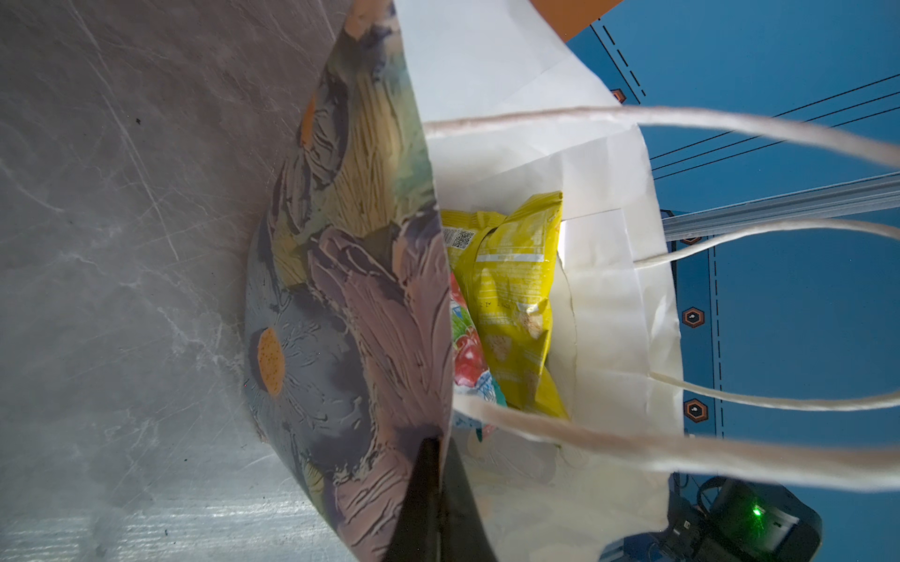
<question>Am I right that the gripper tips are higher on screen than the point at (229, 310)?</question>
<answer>No</answer>
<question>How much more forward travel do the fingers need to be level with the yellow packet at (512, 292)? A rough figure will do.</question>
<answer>12 centimeters</answer>
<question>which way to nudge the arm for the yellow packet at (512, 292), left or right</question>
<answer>Right</answer>
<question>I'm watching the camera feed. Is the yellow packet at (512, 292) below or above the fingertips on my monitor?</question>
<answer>Above</answer>
